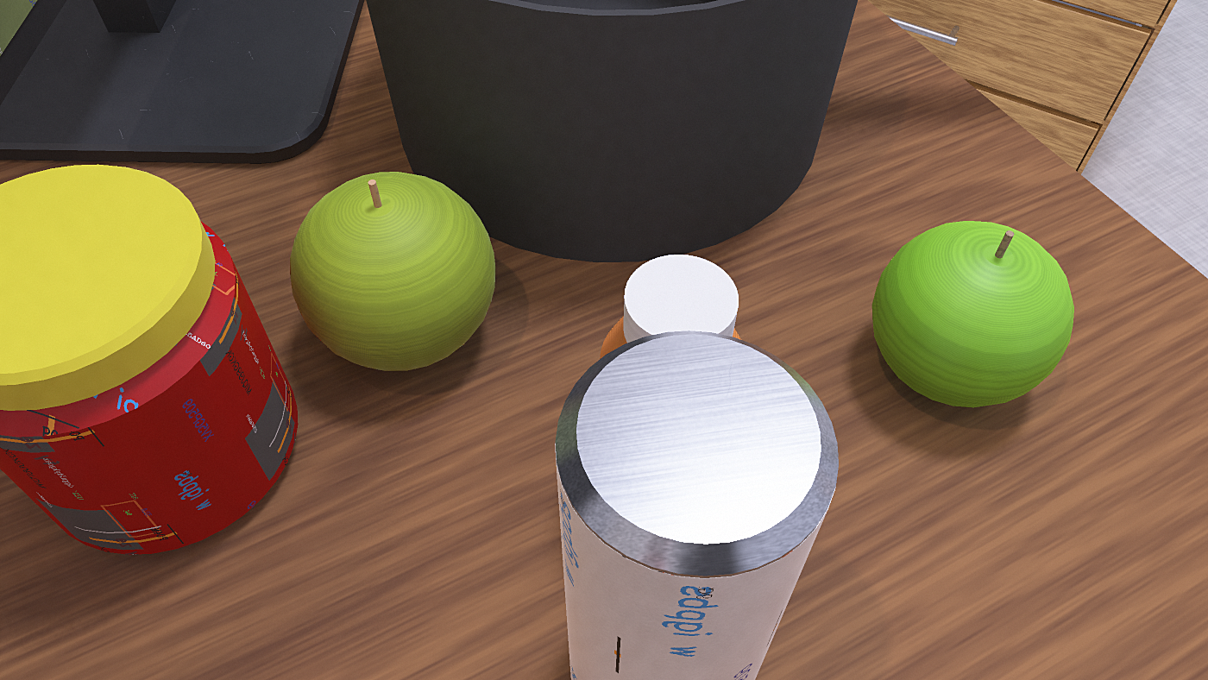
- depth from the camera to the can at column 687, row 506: 0.163 m
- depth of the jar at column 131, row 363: 0.237 m
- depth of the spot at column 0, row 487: 0.314 m
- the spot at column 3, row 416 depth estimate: 0.236 m
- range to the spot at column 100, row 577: 0.295 m
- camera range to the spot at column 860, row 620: 0.288 m
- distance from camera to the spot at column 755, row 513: 0.162 m
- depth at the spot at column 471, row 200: 0.373 m
